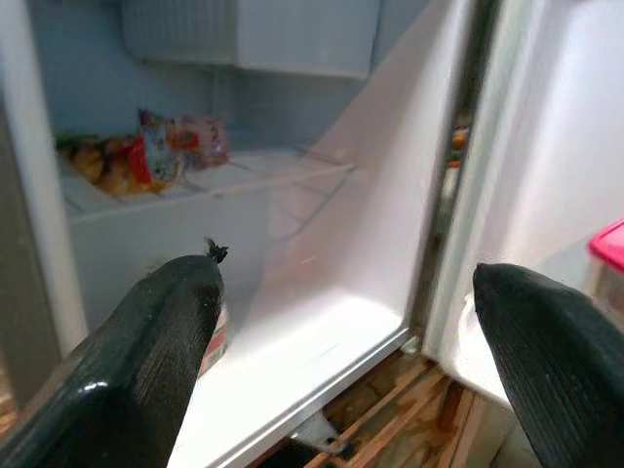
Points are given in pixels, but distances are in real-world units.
From the spot at (323, 364) to the spot at (22, 228) it is 310 mm.
The camera sees the spot at (22, 228) at a depth of 171 mm.
The camera sees the spot at (421, 152) at a depth of 420 mm.
